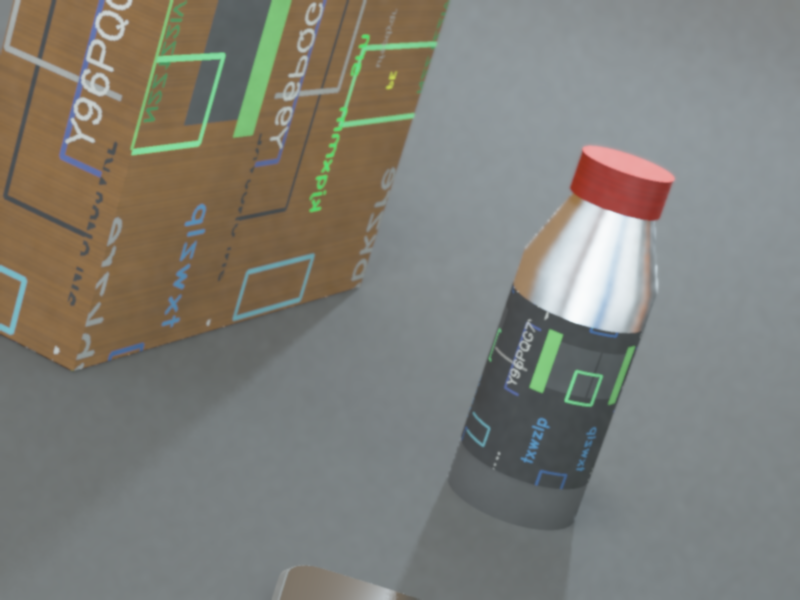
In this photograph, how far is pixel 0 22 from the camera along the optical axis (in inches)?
41.31

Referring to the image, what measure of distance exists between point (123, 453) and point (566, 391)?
0.14 m

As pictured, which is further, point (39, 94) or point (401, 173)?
point (401, 173)

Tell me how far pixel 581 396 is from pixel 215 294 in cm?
15.3

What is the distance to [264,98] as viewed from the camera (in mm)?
654

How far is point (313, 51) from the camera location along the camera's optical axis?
0.67 metres

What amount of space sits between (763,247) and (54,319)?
0.58 m

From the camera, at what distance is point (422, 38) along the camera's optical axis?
0.75 metres

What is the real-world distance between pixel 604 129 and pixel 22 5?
0.73 m

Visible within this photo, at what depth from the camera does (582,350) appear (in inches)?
23.22

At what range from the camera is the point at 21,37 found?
60.6cm

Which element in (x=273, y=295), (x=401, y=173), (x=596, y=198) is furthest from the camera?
(x=401, y=173)

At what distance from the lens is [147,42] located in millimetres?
585

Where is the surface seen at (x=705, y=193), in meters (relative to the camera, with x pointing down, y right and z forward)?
(-0.067, 0.191, 1.191)

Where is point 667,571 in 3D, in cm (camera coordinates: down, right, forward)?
(8.7, 8.6, 61.0)

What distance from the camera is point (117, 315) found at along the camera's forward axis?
0.63 meters

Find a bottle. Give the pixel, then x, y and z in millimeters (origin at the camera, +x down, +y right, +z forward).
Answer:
(564, 346), at (14, 51, 590)

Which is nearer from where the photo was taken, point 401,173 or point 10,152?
point 10,152
